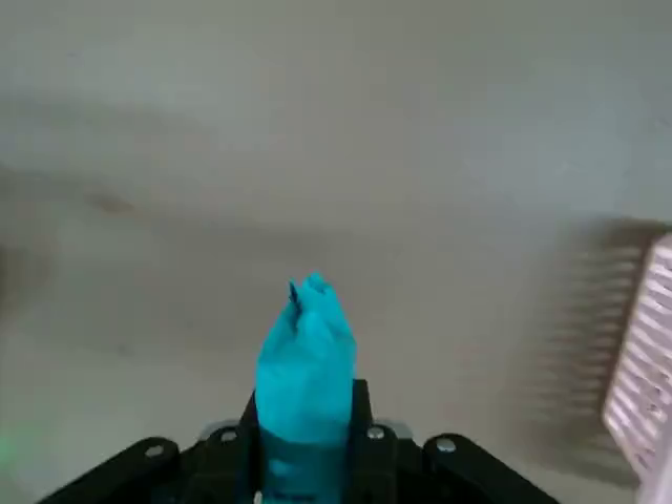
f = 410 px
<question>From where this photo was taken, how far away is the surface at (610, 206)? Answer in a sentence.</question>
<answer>The surface at (610, 206) sits 422 millimetres from the camera.</answer>
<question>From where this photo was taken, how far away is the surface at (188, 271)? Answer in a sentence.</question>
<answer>The surface at (188, 271) sits 533 millimetres from the camera.</answer>
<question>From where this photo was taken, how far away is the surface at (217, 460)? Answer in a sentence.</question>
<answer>The surface at (217, 460) sits 98 millimetres from the camera.</answer>
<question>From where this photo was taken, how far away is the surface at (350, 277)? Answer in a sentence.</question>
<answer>The surface at (350, 277) sits 490 millimetres from the camera.</answer>
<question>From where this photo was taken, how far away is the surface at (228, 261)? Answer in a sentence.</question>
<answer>The surface at (228, 261) sits 519 millimetres from the camera.</answer>
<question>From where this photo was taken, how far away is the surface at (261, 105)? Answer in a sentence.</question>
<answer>The surface at (261, 105) sits 482 millimetres from the camera.</answer>
